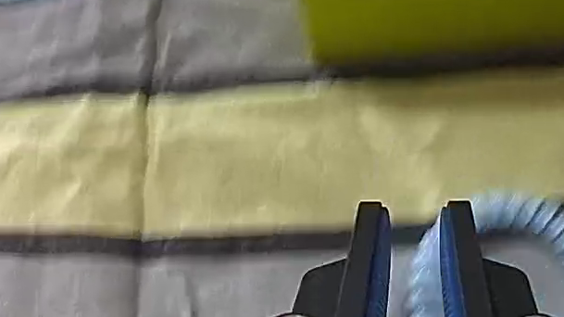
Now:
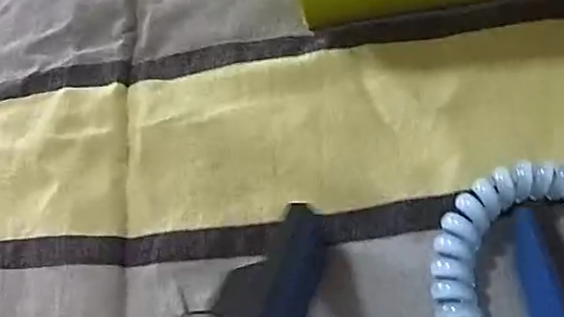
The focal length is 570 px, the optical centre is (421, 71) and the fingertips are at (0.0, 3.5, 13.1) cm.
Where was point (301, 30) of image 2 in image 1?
[306, 65]
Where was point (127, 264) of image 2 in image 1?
[141, 260]
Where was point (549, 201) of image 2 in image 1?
[511, 232]
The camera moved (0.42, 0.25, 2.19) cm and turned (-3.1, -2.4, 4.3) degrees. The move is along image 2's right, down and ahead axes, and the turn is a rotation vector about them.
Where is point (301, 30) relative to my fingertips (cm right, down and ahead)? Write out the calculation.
In image 1: (306, 65)
Lens distortion: small
Corrected for the turn = (306, 65) rotated by (3.1, 2.4, -4.3) degrees = (329, 42)
Parallax in x = 329 − 301 = 28 px
Pixels from centre = 329 − 421 = -92 px
Depth = (focal length × move right − pixels from centre × move ahead) ÷ parallax = (570 × 0.42 − (-92) × 2.19) ÷ 28 = (239.4 − (-201.48)) ÷ 28 = 440.88 ÷ 28 = 15.7 cm
Right of the camera = (x − centre x) × depth ÷ focal length = (301 − 421) × 15.7 ÷ 570 = -3.3 cm
Down from the camera = (y − centre y) × depth ÷ focal length = (30 − 71) × 15.7 ÷ 570 = -1.1 cm
Offset = (right, down, depth) − fingertips = (-3.3, -1.1, 15.7) − (0.0, 3.5, 13.1) = (-3.3, -4.6, 2.6) cm
If I closed now, would that point be between the fingertips? no
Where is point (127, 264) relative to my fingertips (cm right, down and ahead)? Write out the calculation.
In image 1: (141, 260)
Lens distortion: significant, but it mostly cancels in the depth
Corrected for the turn = (141, 260) rotated by (3.1, 2.4, -4.3) degrees = (188, 242)
Parallax in x = 188 − 127 = 61 px
Pixels from centre = 188 − 421 = -233 px
Depth = (focal length × move right − pixels from centre × move ahead) ÷ parallax = (570 × 0.42 − (-233) × 2.19) ÷ 61 = (239.4 − (-510.27)) ÷ 61 = 749.67 ÷ 61 = 12.3 cm
Right of the camera ≈ -7.3 cm
Down from the camera ≈ 4.8 cm
Offset = (right, down, depth) − fingertips = (-7.3, 4.8, 12.3) − (0.0, 3.5, 13.1) = (-7.3, 1.3, -0.8) cm
If I closed now, would that point be between the fingertips? no
